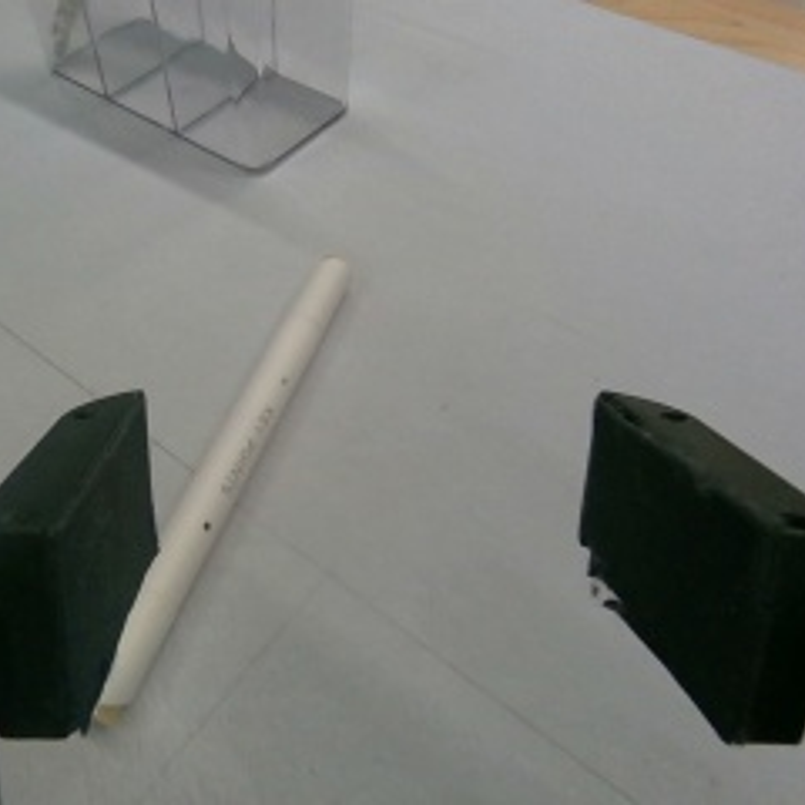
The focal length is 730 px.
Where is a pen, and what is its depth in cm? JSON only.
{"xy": [256, 417], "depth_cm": 19.6}
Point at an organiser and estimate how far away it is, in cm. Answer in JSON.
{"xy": [202, 75], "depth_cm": 25.5}
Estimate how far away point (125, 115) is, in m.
0.297
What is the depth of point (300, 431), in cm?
20.5
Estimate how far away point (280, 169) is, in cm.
27.3
